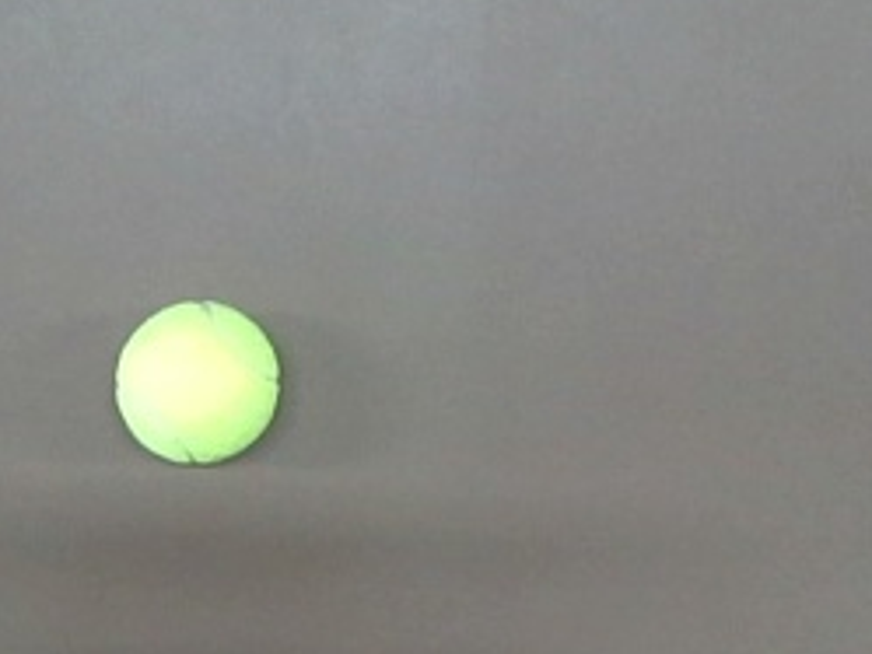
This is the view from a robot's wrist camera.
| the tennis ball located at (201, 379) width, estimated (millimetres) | 64 |
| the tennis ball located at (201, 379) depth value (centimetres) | 54 |
